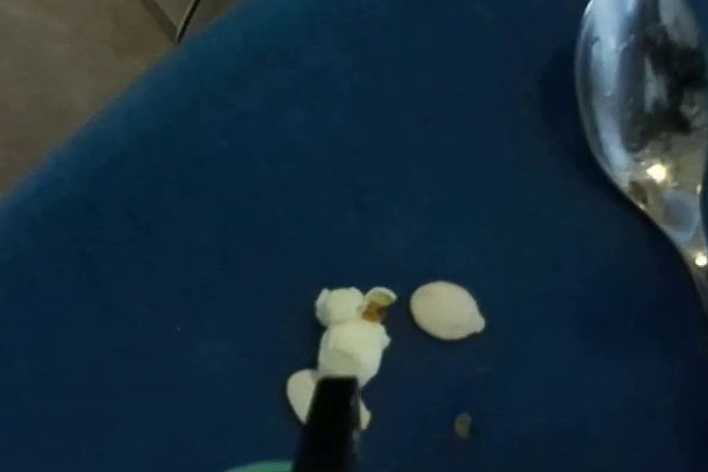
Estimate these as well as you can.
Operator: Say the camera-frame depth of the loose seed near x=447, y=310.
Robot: I'd say 20 cm.
